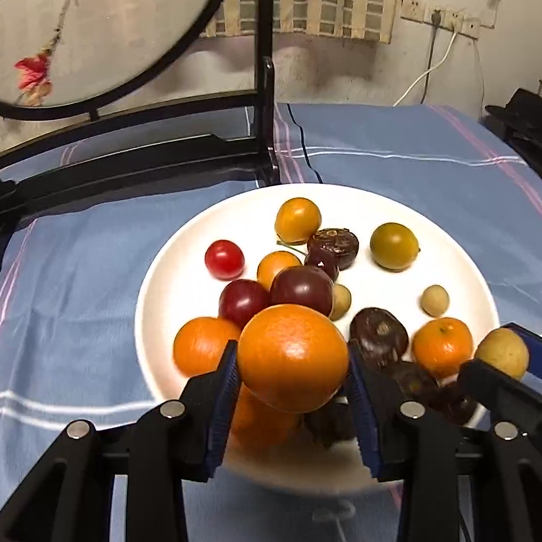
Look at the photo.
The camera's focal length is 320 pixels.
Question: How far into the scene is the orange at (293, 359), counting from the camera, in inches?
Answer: 3.8 in

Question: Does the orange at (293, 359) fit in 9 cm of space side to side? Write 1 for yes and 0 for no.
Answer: 1

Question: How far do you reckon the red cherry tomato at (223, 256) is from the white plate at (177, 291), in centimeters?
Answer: 4.3 cm

